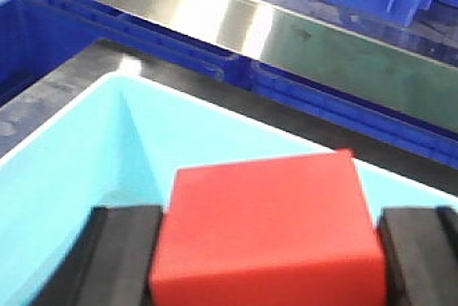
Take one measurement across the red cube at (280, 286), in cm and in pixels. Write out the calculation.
Actual size ≈ 3.2 cm
Edges: (153, 291), (385, 282)
Size in the image = √((385 - 153)² + (291 - 282)²) = 232 px
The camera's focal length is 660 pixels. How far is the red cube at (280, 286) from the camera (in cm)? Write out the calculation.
Distance = focal length · actual size / size in the image = 660 · 3.2 / 232 = 9.1 cm
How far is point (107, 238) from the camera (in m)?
0.100
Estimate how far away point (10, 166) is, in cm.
36.9
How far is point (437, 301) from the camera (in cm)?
8.4
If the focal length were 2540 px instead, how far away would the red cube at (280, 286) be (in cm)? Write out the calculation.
Distance = focal length · actual size / size in the image = 2540 · 3.2 / 232 = 35.0 cm
